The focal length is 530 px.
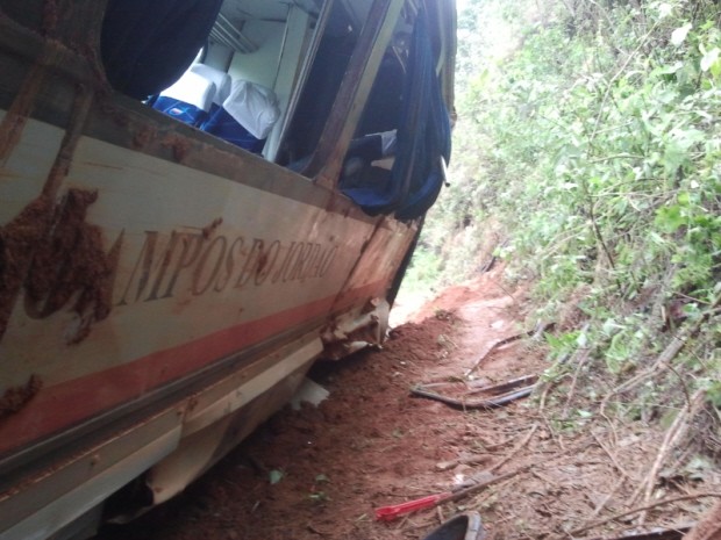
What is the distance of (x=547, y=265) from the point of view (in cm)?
607

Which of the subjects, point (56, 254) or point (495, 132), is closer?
point (56, 254)

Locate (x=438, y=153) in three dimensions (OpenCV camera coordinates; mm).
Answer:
(576, -854, 3865)

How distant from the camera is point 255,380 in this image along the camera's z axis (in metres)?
2.64

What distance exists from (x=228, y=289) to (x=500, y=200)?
8671 millimetres

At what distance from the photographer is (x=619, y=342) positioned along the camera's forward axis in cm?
373

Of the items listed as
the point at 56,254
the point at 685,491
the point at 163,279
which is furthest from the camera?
the point at 685,491

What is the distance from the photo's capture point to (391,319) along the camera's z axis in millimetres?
10352

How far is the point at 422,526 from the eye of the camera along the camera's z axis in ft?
8.80

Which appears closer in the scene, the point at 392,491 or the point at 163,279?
the point at 163,279

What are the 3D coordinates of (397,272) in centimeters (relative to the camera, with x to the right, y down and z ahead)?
(41, 3, 593)

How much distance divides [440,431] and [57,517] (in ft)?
9.60

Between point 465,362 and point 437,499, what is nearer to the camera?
point 437,499

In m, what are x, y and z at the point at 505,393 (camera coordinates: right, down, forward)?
(1.29, 1.10, 4.68)

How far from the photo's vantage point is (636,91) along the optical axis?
393 centimetres

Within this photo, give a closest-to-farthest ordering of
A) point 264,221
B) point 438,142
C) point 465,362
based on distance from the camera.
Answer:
point 264,221
point 438,142
point 465,362

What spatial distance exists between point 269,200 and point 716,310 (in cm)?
270

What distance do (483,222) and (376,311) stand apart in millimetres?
7266

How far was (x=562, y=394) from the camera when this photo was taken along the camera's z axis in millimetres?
4039

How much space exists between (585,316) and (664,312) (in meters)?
1.54

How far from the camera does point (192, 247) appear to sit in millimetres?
1635

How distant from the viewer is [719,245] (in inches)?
119

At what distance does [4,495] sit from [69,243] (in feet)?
2.07
